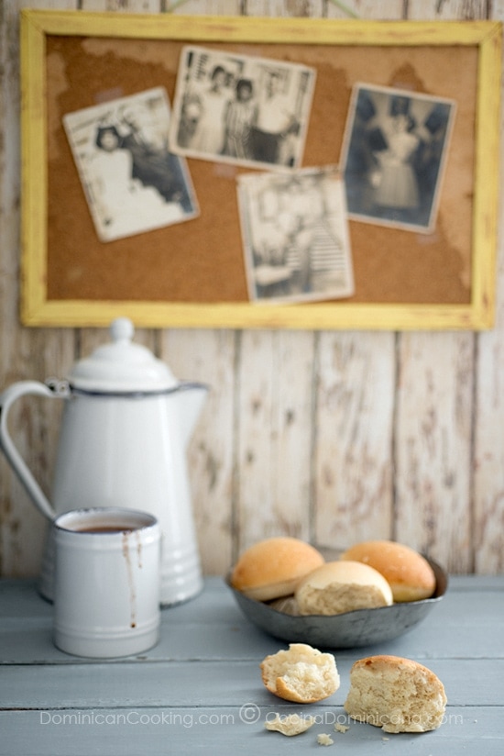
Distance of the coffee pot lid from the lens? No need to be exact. 1074 millimeters
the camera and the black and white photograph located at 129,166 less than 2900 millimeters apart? yes
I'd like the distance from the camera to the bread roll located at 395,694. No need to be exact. 883 millimeters
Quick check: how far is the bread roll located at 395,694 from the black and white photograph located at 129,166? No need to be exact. 552 millimeters
